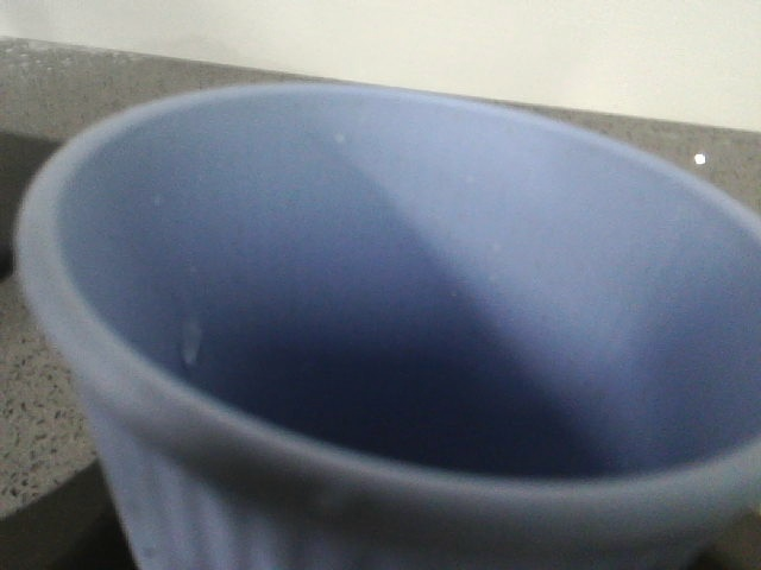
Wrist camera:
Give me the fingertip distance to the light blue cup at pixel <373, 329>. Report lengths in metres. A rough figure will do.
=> About 0.02 metres straight-line.
